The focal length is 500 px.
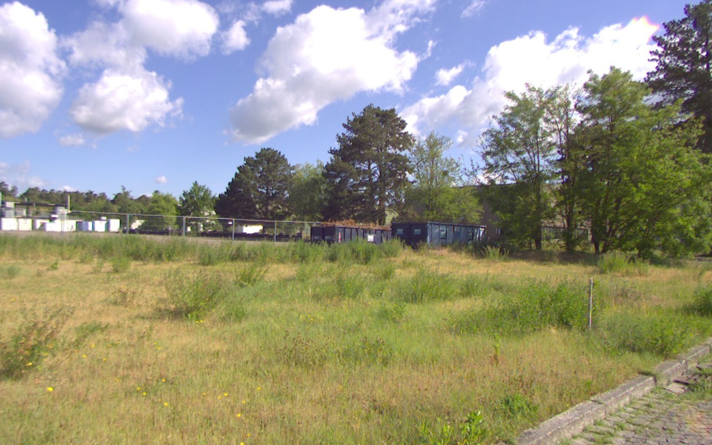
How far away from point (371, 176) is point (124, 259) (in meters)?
55.5

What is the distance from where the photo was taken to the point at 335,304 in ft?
30.4

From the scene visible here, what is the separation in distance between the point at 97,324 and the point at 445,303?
6.11m

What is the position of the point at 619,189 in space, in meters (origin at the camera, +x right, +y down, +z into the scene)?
(13.07, -1.55, 26.26)

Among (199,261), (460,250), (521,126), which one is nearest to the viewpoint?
(199,261)

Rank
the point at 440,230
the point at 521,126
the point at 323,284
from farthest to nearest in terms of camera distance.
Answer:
the point at 521,126 → the point at 440,230 → the point at 323,284

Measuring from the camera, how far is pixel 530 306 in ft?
24.7

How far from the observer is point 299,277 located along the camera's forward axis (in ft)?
42.5

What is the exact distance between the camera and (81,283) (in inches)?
445

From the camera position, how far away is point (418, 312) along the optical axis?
8427 mm

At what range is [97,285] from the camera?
11134 millimetres

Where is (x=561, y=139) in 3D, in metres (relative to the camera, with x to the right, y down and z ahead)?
(11.44, -4.43, 29.36)

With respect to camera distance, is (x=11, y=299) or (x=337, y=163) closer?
(x=11, y=299)

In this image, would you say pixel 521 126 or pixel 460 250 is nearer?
pixel 460 250

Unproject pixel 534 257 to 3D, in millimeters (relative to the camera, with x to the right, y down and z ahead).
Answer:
(9213, 1780, 26892)

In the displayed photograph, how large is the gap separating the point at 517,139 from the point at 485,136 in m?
2.91

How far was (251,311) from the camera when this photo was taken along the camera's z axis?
793 centimetres

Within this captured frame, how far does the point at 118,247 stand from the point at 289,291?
9853mm

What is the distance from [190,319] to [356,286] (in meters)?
4.68

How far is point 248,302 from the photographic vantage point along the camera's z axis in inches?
351

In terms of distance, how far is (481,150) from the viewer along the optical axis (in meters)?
32.8

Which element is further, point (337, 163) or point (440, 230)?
point (337, 163)

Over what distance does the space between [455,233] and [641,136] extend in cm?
1001
